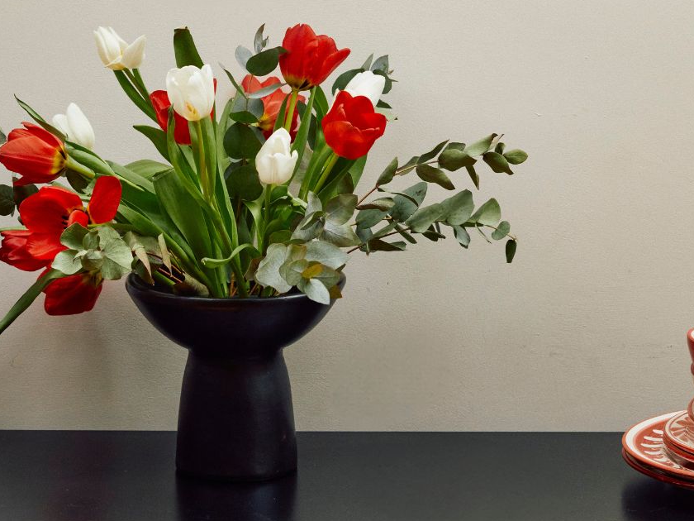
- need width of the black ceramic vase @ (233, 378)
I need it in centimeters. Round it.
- 19 centimeters
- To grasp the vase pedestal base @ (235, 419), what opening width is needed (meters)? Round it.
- 0.12 meters
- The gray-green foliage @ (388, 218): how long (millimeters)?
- 304 millimeters
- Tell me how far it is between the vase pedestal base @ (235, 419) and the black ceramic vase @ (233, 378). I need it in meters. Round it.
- 0.04 meters
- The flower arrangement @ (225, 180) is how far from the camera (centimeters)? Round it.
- 148 centimeters
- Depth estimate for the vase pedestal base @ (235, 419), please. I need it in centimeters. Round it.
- 149 centimeters
